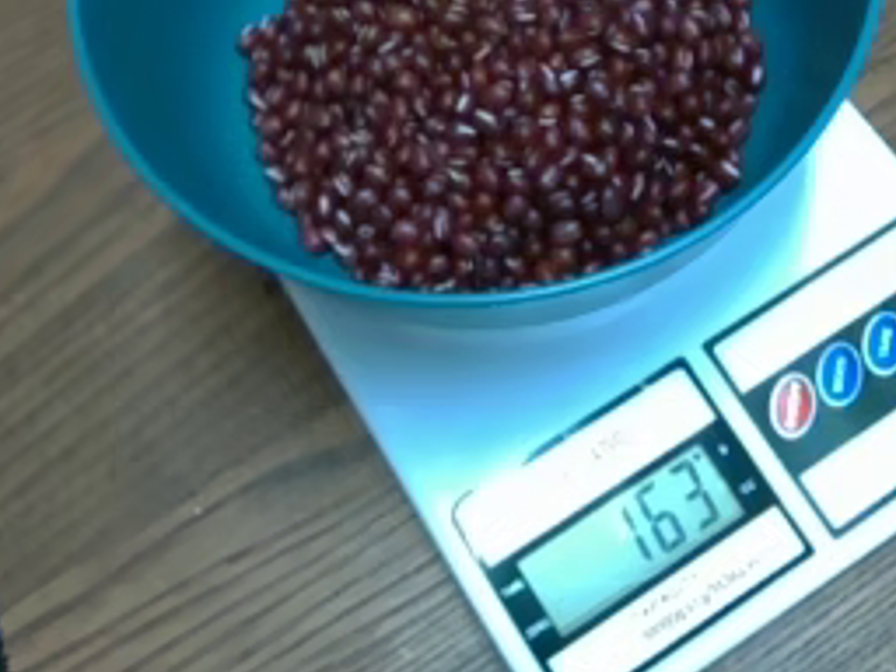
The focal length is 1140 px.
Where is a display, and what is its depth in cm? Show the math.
Location: (677, 509)
Endpoints: (539, 596), (722, 479)
Span in the image = √((722 − 539)² + (596 − 479)²) = 217 px
Actual span ≈ 5.1 cm
Depth = focal length × actual span ÷ span in the image = 1140 × 5.1 ÷ 217 = 26.8 cm
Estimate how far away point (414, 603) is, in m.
0.280
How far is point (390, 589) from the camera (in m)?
0.281
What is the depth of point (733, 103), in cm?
27.2
